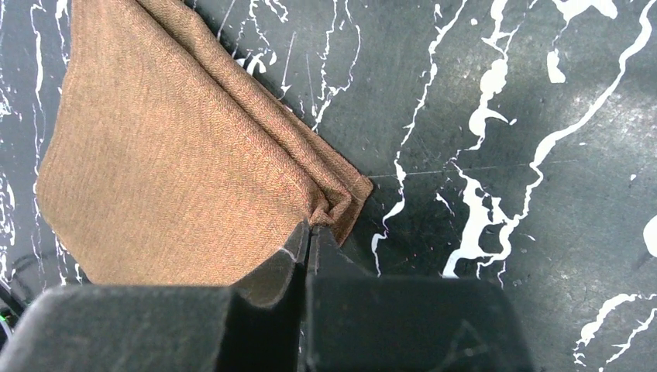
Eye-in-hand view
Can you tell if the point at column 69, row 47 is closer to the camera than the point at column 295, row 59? Nope.
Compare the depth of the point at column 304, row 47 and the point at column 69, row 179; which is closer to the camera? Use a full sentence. Checking the point at column 304, row 47 against the point at column 69, row 179, the one with less depth is the point at column 304, row 47.
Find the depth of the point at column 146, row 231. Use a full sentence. The distance between the lens and the point at column 146, row 231 is 24.1 cm.
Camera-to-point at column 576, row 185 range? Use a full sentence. The point at column 576, row 185 sits 12.1 cm from the camera.
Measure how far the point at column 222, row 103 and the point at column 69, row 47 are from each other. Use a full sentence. The point at column 69, row 47 lies at a distance from the point at column 222, row 103 of about 17.3 cm.
